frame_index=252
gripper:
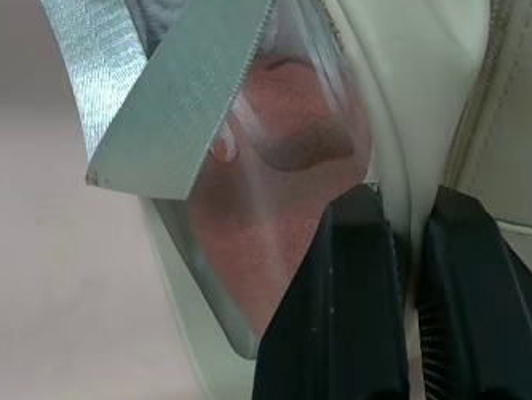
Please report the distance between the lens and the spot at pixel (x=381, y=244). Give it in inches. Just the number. 2.9
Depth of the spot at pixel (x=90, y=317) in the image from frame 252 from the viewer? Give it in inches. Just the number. 7.9
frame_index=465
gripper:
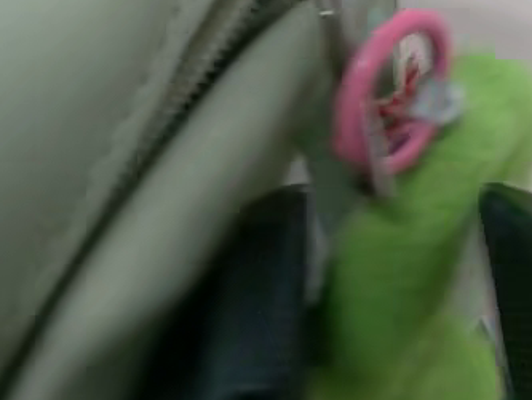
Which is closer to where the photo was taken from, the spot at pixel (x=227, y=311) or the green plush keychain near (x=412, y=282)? spot at pixel (x=227, y=311)
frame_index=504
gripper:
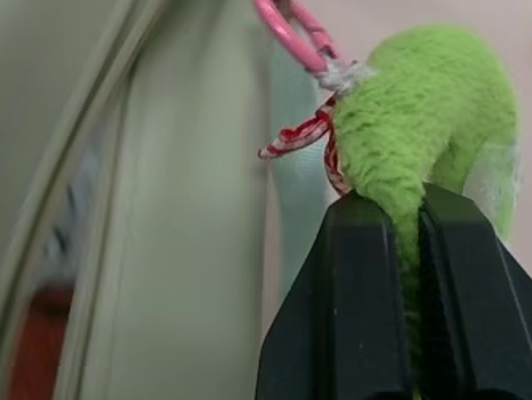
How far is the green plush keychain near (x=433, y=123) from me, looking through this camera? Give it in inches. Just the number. 3.6
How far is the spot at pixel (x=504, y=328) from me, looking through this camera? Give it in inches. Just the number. 2.6
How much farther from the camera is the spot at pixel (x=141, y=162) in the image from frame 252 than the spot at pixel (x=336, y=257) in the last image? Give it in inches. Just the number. 2.8
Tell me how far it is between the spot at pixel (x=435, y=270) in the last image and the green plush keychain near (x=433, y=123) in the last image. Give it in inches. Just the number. 1.1
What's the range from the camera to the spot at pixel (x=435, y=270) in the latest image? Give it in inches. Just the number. 2.9
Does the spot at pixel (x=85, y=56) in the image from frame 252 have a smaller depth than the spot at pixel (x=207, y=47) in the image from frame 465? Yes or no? no
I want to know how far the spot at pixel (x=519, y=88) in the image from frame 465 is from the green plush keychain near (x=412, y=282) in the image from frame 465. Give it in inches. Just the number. 1.5
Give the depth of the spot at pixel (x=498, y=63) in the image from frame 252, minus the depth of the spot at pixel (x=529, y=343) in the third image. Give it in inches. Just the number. 1.2
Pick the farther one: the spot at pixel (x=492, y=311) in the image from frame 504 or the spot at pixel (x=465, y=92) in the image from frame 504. spot at pixel (x=465, y=92) in the image from frame 504
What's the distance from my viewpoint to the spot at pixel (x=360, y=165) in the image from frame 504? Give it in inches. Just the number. 3.5
